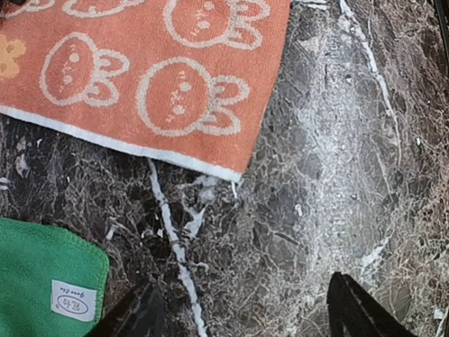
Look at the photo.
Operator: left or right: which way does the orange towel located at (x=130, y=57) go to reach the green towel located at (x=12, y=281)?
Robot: left
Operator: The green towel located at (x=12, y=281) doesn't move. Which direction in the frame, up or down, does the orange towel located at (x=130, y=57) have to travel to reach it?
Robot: down
